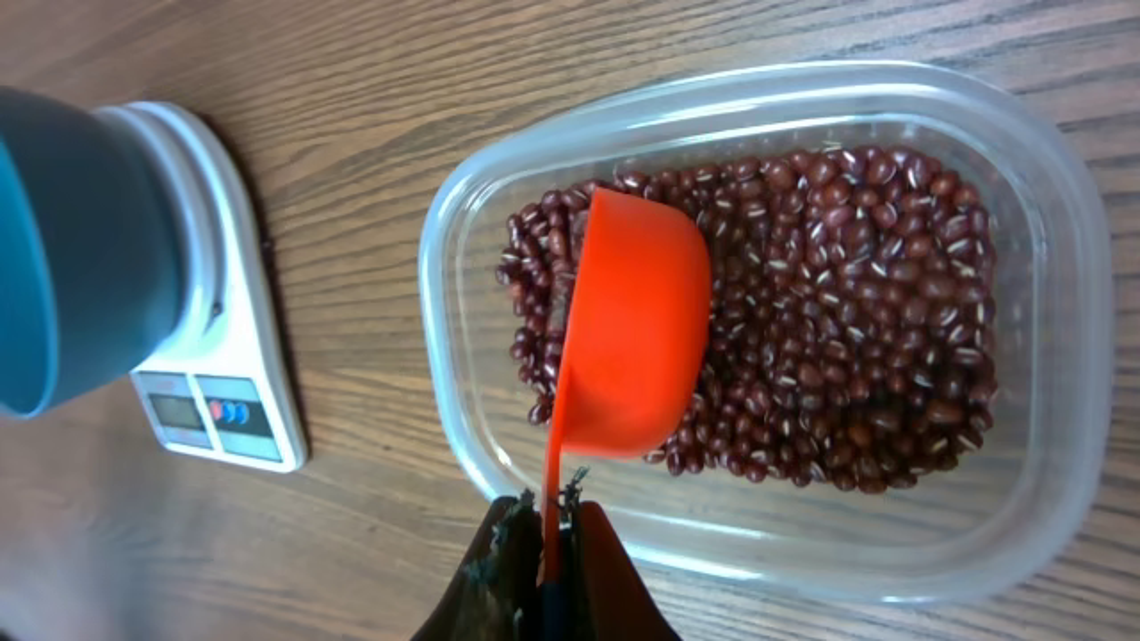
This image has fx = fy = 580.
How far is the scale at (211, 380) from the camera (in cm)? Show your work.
Physical size ≈ 21.6 cm
Edges: (148, 101), (229, 461)
Size in pixels = √((229 - 148)² + (461 - 101)²) = 369 px
Distance from the camera = focal length × physical size / size in pixels = 580 × 21.6 / 369 = 34.0 cm
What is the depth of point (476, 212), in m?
0.17
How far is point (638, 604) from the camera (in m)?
0.06
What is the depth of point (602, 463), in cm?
24.2
